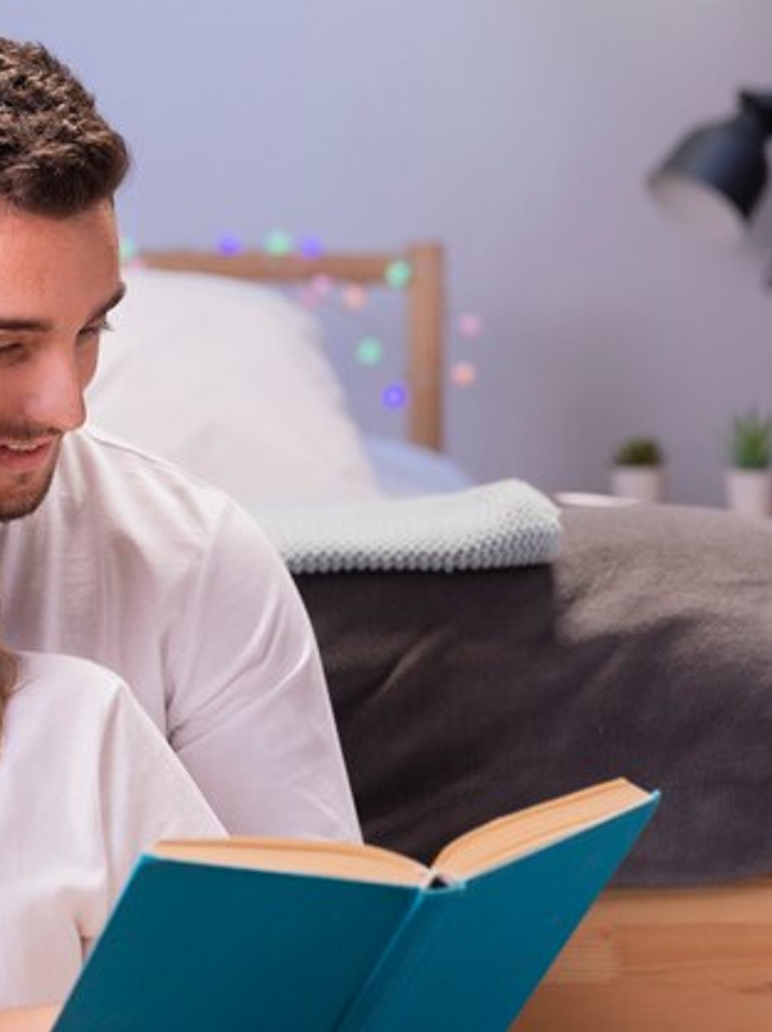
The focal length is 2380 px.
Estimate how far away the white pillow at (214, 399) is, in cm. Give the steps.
Edges: (86, 405), (347, 405)
Real span ≈ 32.1 cm
Apparent span = 347 - 86 = 261 px
Distance from the camera = focal length × real span / apparent span = 2380 × 32.1 / 261 = 292.7 cm
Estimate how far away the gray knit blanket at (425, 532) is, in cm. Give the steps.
Edges: (271, 542), (560, 515)
Real span ≈ 23.1 cm
Apparent span = √((560 - 271)² + (542 - 515)²) = 290 px
Distance from the camera = focal length × real span / apparent span = 2380 × 23.1 / 290 = 189.6 cm
